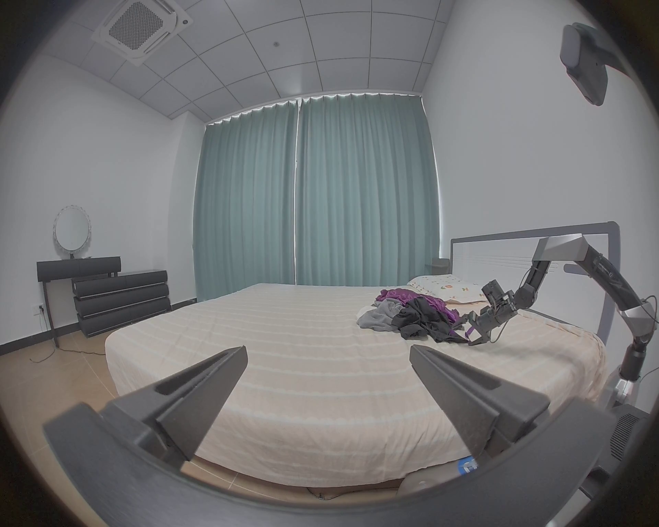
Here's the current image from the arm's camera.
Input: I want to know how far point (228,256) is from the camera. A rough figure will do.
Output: 218cm
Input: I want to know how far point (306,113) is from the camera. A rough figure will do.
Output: 192cm
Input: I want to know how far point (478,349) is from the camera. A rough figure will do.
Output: 46cm
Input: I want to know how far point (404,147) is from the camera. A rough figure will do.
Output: 182cm
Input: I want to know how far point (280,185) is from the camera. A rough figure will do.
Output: 203cm
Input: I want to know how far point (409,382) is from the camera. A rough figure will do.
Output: 38cm
